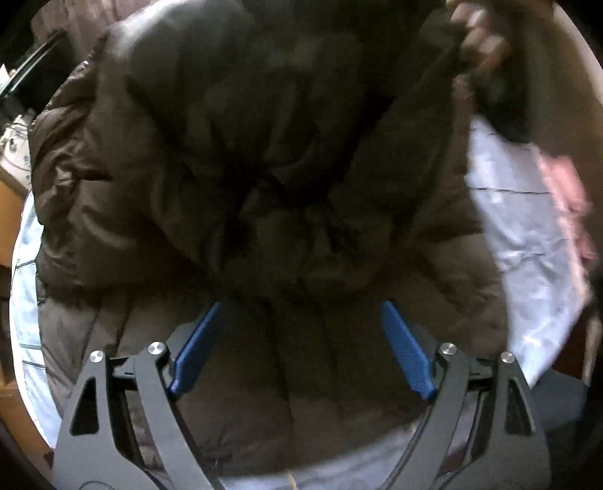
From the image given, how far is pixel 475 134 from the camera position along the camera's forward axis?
0.386 metres

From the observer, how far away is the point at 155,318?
169mm

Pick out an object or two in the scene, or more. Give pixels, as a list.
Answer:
- large brown puffer jacket (234, 158)

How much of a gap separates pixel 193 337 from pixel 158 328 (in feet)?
0.390

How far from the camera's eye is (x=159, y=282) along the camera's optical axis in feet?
0.594

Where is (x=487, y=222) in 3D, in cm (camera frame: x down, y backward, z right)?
(-3.0, -26.4, 28.0)

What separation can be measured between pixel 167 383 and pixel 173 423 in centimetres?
2.1

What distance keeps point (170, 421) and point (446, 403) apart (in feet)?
0.264

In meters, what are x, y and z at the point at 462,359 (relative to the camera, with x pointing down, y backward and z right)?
(0.044, -0.064, 0.061)

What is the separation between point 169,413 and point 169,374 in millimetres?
21

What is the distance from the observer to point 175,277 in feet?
0.612

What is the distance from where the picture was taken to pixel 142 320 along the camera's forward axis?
166 millimetres

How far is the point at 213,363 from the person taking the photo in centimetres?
16.3

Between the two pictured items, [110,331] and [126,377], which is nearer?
[126,377]

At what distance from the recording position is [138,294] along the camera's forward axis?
0.173 meters

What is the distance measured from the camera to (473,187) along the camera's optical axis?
11.29 inches
